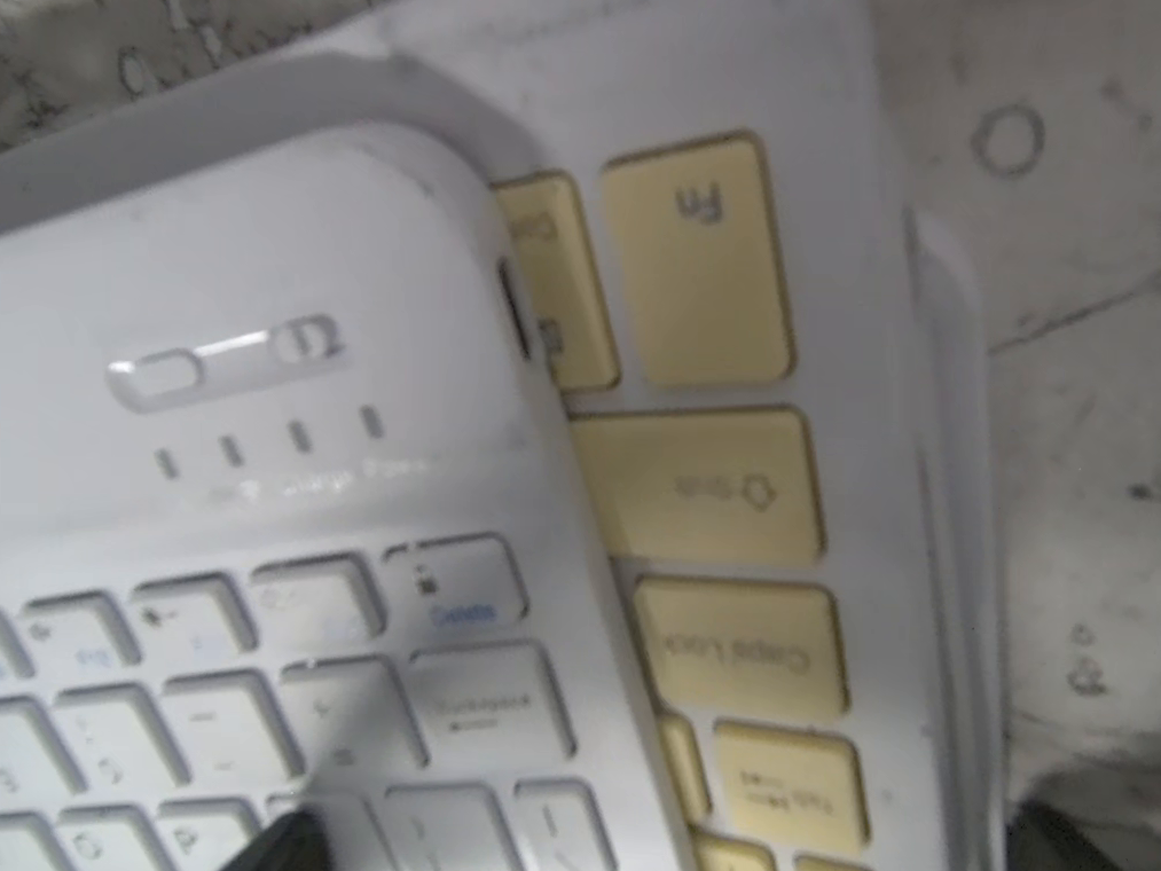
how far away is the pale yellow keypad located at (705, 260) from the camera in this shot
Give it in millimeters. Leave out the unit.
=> 66
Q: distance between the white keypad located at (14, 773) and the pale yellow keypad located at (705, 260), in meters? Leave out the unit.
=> 0.12
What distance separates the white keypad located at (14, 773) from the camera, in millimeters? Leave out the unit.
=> 105
